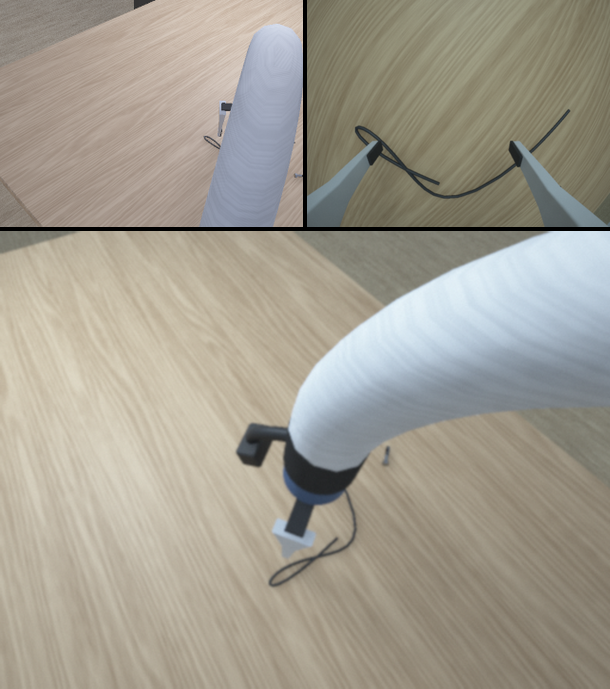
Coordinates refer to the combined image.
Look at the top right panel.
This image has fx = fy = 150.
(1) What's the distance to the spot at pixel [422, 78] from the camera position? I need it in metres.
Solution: It's about 0.130 m away.
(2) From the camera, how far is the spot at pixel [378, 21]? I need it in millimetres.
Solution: 116 mm.
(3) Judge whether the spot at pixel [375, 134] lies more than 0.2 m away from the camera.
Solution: No
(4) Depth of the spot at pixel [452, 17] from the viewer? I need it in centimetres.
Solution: Roughly 12.2 cm.
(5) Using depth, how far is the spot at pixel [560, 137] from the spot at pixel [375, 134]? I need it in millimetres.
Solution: Estimated: 201 mm.
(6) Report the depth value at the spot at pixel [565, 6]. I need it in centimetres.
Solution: 12.3 cm or so.
